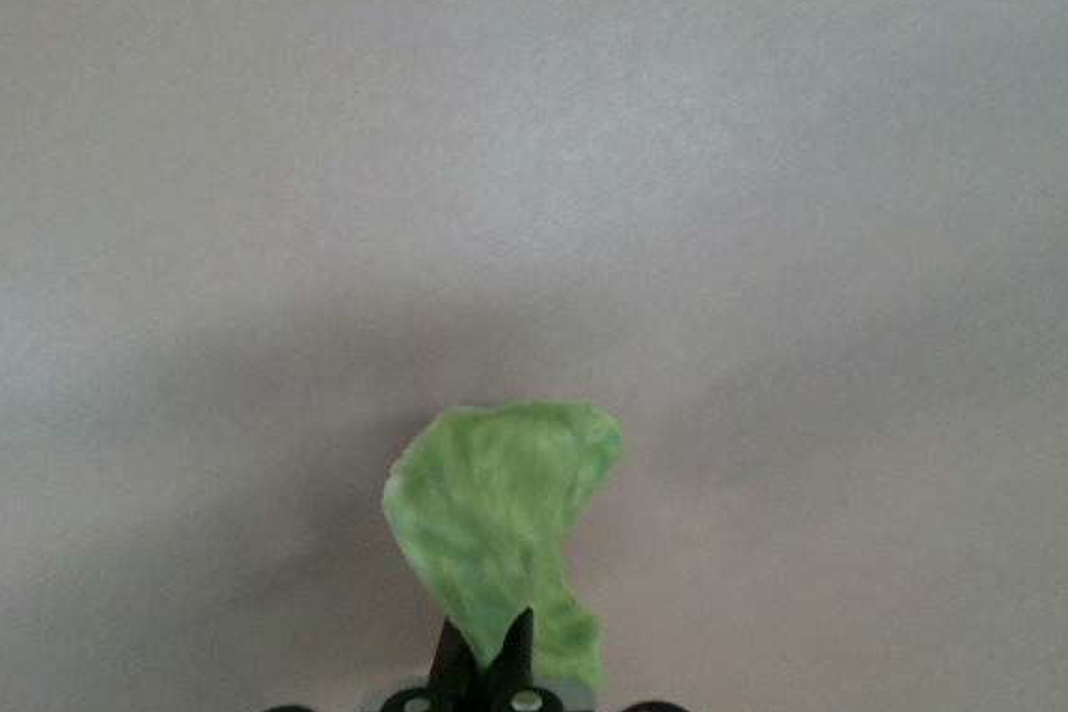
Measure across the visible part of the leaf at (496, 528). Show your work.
Actual size ≈ 5.6 cm
Opposite edges: (484, 670), (507, 407)
Size in pixels = √((507 − 484)² + (670 − 407)²) = 264 px
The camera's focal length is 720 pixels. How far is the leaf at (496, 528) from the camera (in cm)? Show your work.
Distance = focal length × actual size ÷ size in pixels = 720 × 5.6 ÷ 264 = 15.3 cm
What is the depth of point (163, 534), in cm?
26.4
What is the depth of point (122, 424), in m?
0.256
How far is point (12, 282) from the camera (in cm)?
24.4
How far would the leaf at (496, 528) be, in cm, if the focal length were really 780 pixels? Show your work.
Distance = focal length × actual size ÷ size in pixels = 780 × 5.6 ÷ 264 = 16.5 cm
